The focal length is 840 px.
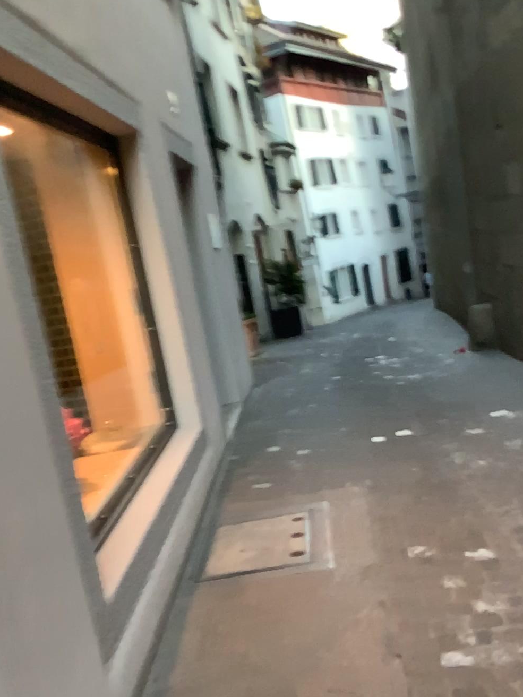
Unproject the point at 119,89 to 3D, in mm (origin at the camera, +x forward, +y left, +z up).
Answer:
(4004, 671, 1222)

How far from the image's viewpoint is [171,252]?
4925 mm

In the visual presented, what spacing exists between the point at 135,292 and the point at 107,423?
33.2 inches

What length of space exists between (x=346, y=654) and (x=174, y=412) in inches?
92.3

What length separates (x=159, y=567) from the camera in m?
3.17

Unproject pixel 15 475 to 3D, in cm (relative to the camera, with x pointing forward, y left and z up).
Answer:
(197, 58, -30)

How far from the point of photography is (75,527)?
7.60ft

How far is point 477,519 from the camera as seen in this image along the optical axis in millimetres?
3721

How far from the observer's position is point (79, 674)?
212 centimetres

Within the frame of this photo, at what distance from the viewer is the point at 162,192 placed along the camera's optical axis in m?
4.90

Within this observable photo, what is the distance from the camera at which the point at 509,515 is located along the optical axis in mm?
3694

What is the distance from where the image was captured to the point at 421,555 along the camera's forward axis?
342cm

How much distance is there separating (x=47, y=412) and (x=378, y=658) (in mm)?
1310

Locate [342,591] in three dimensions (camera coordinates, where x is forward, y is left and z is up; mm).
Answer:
(3206, -308, -927)

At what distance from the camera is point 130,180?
4.55 m
